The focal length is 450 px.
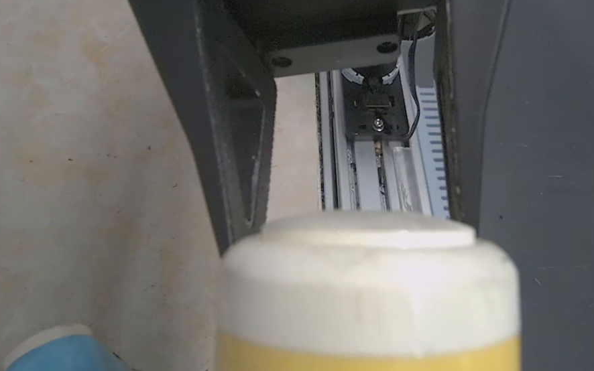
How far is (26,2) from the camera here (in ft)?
1.870

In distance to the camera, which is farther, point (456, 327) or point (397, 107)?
point (397, 107)

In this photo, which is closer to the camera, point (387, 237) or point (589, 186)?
point (387, 237)

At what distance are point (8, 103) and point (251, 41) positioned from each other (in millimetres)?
433

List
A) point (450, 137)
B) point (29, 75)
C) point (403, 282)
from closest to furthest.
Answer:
point (403, 282) < point (450, 137) < point (29, 75)

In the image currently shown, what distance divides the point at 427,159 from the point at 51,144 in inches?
14.80

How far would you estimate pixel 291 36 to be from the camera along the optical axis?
15.6 cm

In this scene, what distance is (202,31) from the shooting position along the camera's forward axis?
0.392 ft

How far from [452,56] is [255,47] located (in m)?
0.077

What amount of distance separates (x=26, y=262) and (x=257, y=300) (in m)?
0.413

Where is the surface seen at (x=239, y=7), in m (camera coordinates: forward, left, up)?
(0.149, 0.018, 0.056)

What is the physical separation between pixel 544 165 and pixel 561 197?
0.038m

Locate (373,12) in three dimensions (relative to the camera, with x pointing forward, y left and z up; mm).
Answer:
(147, -27, 55)

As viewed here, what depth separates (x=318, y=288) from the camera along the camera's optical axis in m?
0.057

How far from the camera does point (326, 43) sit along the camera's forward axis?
0.507 feet

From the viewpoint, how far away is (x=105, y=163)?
460mm

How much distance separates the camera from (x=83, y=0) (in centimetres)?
57.5

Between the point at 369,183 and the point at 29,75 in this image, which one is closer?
the point at 369,183

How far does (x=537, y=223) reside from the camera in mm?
424

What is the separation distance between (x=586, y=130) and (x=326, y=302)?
54.0 centimetres

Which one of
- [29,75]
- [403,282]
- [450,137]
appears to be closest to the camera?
[403,282]

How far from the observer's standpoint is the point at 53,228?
0.427 meters

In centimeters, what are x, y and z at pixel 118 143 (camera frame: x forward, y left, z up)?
(47.2, 17.4, 4.0)
